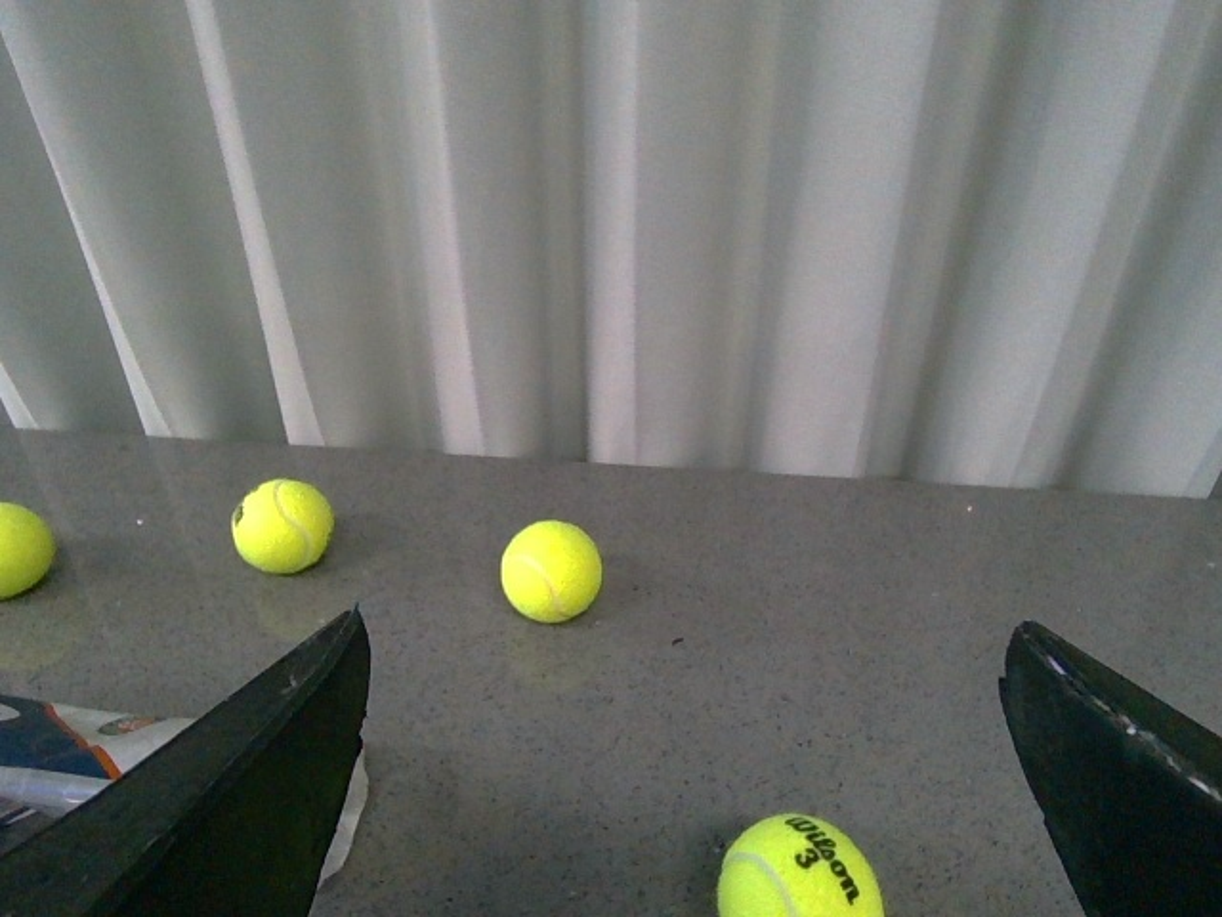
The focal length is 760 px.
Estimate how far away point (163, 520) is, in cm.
62.3
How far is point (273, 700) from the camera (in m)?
0.080
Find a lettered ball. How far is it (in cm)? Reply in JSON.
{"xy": [799, 870], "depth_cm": 30.3}
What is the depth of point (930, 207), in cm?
59.4
